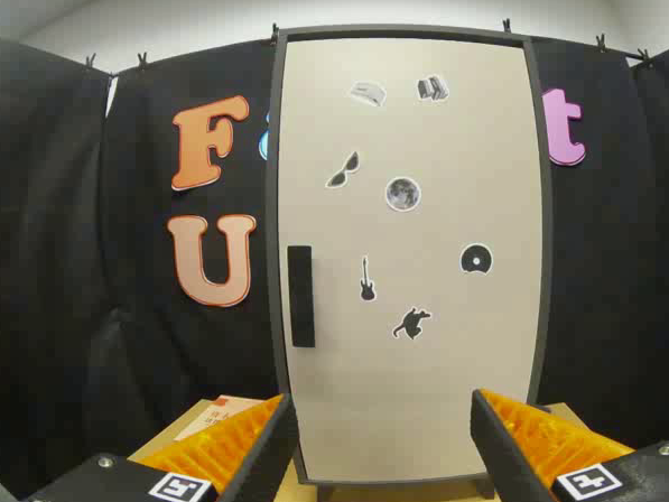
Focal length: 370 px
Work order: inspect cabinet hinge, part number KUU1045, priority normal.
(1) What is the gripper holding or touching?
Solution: The gripper doesn't appear to be holding anything.
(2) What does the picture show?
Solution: A robot gripper with orange fingers faces a pale panel with a dark frame, a black handle and several stickers, in front of black curtains with colourful letters.
(3) I'm wondering how far pixel column 298, row 20 is from the shut shoe cabinet door at column 409, row 254. No need to be exact.
Solution: about 1210 mm
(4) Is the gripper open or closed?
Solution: It is open.
(5) What distance separates the shut shoe cabinet door at column 409, row 254 from the camera? No need to be exact.
Solution: about 447 mm
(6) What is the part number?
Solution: KUU1045
(7) Estimate how far from the lens pixel column 223, row 342 is. No need to be exact.
Solution: about 1085 mm
